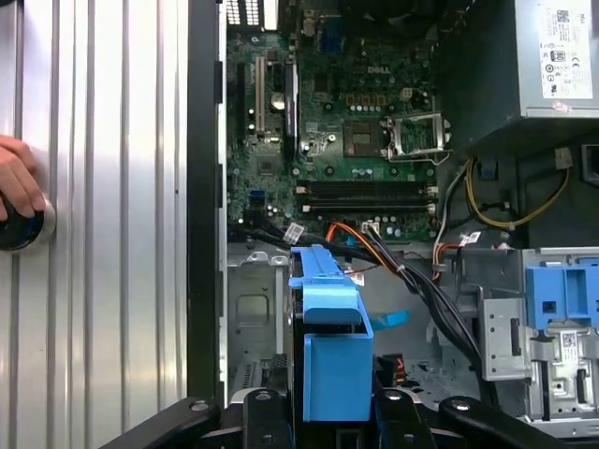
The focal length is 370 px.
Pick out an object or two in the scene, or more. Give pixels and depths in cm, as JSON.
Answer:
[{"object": "round black button", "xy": [16, 233], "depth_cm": 37.8}, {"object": "power supply", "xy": [487, 66], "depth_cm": 33.8}, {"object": "motherboard", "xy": [345, 140], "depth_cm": 42.4}]

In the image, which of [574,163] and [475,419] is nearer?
[475,419]

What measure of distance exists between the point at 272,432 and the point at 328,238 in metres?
0.292

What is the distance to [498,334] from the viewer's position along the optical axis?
10.89 inches

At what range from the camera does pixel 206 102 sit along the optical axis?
0.853ft

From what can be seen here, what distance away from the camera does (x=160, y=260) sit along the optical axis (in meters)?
0.424

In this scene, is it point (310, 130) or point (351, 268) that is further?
point (310, 130)

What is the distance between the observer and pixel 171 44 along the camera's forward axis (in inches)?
17.37

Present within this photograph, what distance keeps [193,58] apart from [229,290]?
0.817ft

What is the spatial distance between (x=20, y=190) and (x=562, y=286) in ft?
1.620

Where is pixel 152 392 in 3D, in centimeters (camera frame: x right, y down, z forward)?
(-16.3, 18.4, 41.4)

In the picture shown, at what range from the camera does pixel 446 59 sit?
0.415 meters

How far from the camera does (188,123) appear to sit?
25.8cm

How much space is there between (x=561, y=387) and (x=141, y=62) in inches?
20.67

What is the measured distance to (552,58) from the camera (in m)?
0.298

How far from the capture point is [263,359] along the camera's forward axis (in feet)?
1.369

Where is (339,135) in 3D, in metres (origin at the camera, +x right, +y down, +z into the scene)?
(0.048, -0.108, 0.427)

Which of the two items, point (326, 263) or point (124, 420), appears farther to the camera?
point (124, 420)
